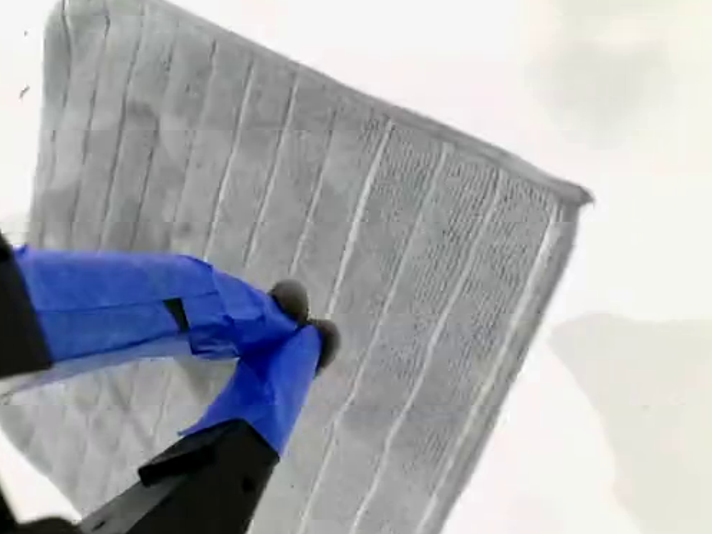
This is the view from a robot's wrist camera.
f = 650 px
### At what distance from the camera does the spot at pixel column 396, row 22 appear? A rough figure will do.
About 9 in.

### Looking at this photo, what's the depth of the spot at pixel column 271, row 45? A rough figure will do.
The camera is 10 in from the spot at pixel column 271, row 45.

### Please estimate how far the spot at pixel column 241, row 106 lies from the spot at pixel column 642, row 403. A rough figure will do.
They're about 7 in apart.

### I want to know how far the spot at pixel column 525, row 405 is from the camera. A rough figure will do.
The camera is 9 in from the spot at pixel column 525, row 405.

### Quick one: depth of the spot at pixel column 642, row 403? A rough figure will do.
8 in.

